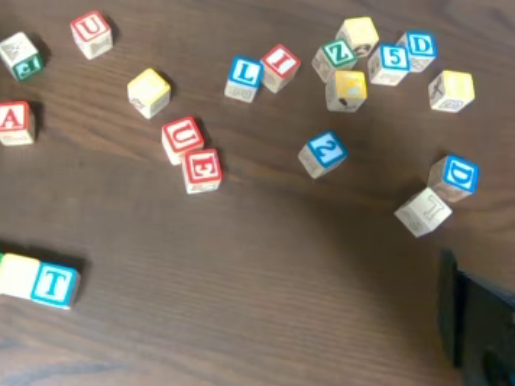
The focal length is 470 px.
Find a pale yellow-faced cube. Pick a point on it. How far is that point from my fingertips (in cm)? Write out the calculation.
Where the fingertips would meet: pixel (191, 327), depth ≈ 9.5 cm
Pale yellow-faced cube: pixel (149, 90), depth ≈ 44.5 cm
Forward = object depth - fingertip depth = 44.5 - 9.5 = 35.0 cm
Right of the fingertips ≈ -4.0 cm
Down from the fingertips ≈ -9.6 cm
Distance = √(forward² + right² + down²) = √(35.0² + (-4.0)² + (-9.6)²) = 36.5 cm
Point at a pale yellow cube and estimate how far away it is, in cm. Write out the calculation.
Pixel: (359, 29)
Edge pixels: (345, 20), (373, 47)
Size in the image = √((373 - 345)² + (47 - 20)²) = 39 px
Actual size ≈ 4.1 cm
Depth = focal length × actual size / size in the image = 470 × 4.1 / 39 = 49.4 cm
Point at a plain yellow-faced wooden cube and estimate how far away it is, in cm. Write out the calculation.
Pixel: (18, 271)
Edge pixels: (11, 295), (22, 256)
Size in the image = √((22 - 11)² + (295 - 256)²) = 41 px
Actual size ≈ 3.1 cm
Depth = focal length × actual size / size in the image = 470 × 3.1 / 41 = 35.5 cm
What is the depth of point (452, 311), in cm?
8.8
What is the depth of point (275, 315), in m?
0.406
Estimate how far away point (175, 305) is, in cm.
40.3
